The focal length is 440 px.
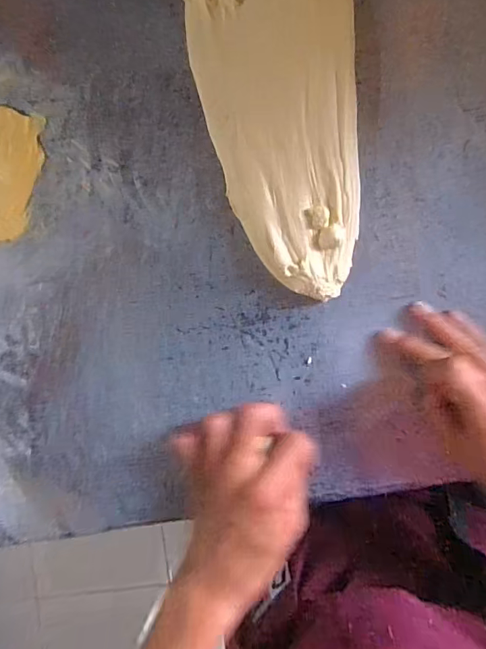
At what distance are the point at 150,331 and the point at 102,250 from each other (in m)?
0.08

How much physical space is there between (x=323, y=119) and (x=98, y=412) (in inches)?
11.87

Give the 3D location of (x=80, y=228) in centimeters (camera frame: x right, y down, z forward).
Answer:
(-13.9, -8.6, 37.4)

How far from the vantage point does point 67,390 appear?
0.39 m

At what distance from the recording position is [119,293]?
14.88 inches

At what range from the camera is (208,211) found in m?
0.36

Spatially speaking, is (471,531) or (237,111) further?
(471,531)

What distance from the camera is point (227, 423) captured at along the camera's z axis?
1.136ft

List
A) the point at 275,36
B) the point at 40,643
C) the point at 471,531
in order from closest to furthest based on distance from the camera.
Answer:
1. the point at 275,36
2. the point at 471,531
3. the point at 40,643

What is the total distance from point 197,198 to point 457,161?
0.705 feet

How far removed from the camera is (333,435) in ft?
1.22

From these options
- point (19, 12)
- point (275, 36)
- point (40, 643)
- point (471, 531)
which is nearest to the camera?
point (275, 36)

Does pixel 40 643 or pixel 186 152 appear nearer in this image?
pixel 186 152

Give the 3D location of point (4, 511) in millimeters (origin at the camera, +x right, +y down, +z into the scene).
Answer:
(-192, 142, 412)

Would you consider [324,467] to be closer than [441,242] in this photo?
No

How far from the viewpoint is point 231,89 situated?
319 millimetres

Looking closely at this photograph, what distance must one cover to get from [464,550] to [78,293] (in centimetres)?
39.4

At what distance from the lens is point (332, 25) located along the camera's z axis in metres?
0.30

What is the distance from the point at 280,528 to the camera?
344 millimetres

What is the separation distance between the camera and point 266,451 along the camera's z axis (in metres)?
0.34

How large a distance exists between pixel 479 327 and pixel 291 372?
151 mm

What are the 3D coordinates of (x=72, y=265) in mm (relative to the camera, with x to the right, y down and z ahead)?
(-146, -56, 381)

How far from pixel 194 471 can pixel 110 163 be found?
0.26 m
